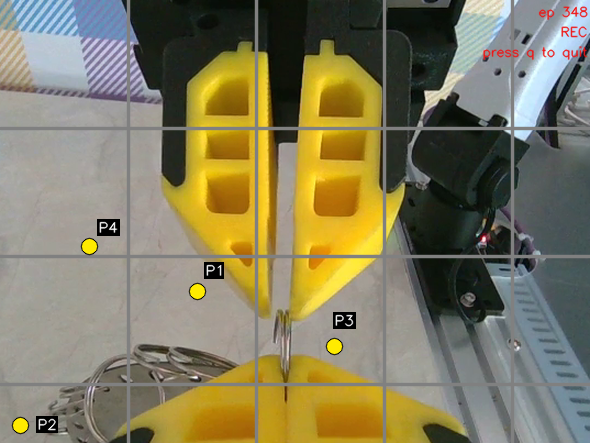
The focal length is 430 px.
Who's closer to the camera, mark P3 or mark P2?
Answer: mark P2
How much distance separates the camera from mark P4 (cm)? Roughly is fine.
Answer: 41 centimeters
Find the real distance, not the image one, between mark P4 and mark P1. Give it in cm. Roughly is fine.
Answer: 12 centimeters
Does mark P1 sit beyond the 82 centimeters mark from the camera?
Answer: no
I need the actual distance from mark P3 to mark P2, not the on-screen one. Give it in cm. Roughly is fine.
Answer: 23 centimeters
